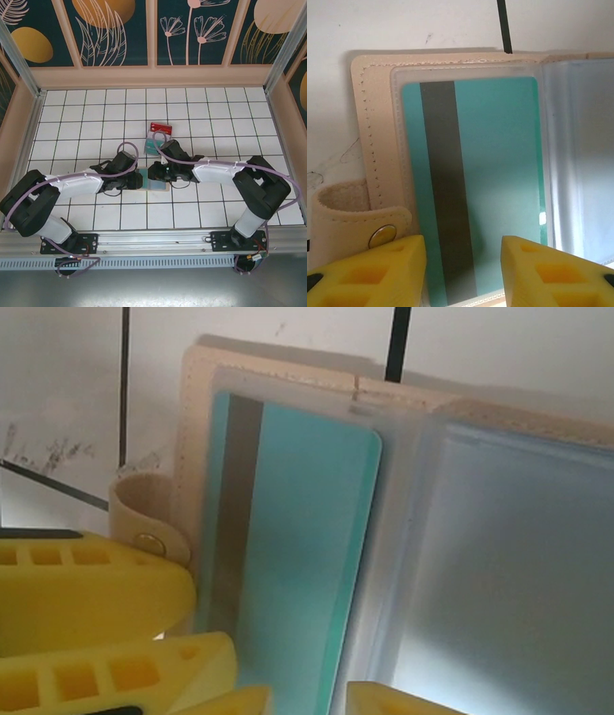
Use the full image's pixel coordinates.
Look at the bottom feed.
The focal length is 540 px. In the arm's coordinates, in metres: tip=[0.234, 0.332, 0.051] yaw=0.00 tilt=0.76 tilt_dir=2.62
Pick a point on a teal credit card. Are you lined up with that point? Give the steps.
Teal credit card: pixel (299, 548)
Spot straight below the gripper: (398, 657)
Error right in the image ≈ -0.027 m
Error up in the image ≈ 0.021 m
Image right, in the arm's axes = (cos(yaw), sin(yaw)) = (cos(0.00), sin(0.00)) = (1.000, 0.000)
Image up, in the arm's axes = (-sin(yaw), cos(yaw)) = (0.000, 1.000)
Move = error right * image right + error up * image up = -0.027 * (1.000, 0.000) + 0.021 * (0.000, 1.000) = (-0.027, 0.021) m
New position = tip + move = (0.234, 0.332) + (-0.027, 0.021) = (0.207, 0.353) m
Distance to move = sqrt((-0.027)^2 + 0.021^2) = 0.034 m
Lined up (within 0.02 m)? 0.034 >= 0.02, so no
